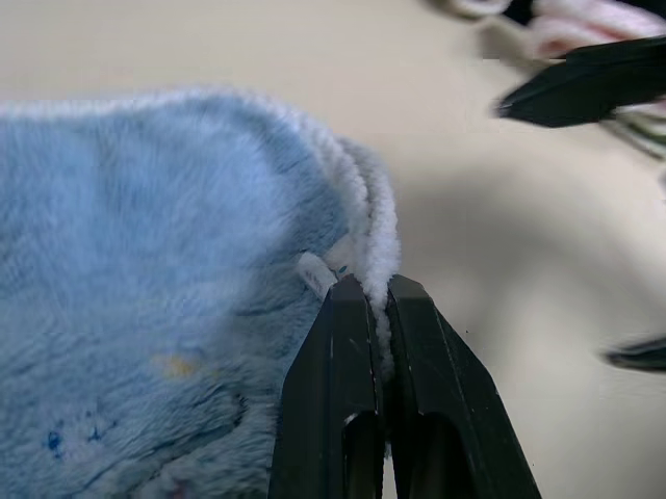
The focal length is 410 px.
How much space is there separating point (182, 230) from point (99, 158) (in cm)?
3.0

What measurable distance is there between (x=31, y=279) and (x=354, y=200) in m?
0.079

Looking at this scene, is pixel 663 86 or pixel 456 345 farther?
pixel 663 86

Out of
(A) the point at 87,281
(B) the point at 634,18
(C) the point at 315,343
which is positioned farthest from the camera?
(B) the point at 634,18

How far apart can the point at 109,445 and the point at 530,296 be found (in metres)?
0.183

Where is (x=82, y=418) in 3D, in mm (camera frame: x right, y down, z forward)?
(-52, 35, 84)

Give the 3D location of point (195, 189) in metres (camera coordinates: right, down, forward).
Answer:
(-0.039, -0.018, 0.116)

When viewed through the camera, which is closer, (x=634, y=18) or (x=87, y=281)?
(x=87, y=281)

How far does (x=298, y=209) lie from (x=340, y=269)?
0.084ft

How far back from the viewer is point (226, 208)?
11.7 centimetres

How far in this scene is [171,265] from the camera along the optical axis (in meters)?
0.107

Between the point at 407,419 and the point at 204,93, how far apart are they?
4.30 inches

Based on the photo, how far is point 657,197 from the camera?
351 millimetres

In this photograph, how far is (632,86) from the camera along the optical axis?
125 millimetres

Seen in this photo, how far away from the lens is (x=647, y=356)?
10.4 centimetres

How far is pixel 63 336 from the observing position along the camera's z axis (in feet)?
0.298

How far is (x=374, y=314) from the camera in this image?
0.262ft

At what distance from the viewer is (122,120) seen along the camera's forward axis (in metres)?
0.118

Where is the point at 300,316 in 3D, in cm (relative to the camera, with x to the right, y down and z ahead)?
(-0.9, 1.7, 10.8)

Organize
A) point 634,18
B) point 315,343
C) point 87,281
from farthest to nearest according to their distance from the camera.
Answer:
point 634,18
point 87,281
point 315,343

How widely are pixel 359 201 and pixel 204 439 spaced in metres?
0.065

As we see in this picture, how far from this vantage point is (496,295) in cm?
18.9

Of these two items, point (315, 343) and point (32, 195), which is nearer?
point (315, 343)
